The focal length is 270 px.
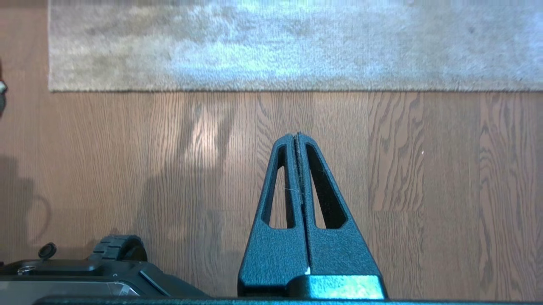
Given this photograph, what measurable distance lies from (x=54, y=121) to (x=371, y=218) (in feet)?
2.468

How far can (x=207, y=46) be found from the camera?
0.608 metres

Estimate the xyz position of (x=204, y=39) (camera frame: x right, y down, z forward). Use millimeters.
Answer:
(-152, -260, 608)

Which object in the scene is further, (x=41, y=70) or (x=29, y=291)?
(x=41, y=70)

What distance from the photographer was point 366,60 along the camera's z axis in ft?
1.973

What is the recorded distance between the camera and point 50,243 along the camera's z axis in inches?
18.19

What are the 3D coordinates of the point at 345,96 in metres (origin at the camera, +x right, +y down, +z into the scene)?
(0.162, -0.131, 0.607)

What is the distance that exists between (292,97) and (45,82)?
0.569 meters

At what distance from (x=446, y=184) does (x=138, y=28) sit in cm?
77.2

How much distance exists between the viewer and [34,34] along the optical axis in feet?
2.040

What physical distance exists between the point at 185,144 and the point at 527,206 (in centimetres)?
78.5

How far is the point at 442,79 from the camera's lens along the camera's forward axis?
0.601 meters

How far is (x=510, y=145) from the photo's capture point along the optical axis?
609mm

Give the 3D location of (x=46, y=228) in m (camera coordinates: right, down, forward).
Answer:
(-0.519, 0.168, 0.624)

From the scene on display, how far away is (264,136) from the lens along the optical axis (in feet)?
2.012

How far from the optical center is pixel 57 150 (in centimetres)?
62.4

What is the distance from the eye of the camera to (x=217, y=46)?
608mm

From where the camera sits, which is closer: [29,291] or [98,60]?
[29,291]

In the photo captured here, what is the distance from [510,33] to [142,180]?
2.910ft

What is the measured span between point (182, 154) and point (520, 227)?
2.553 ft
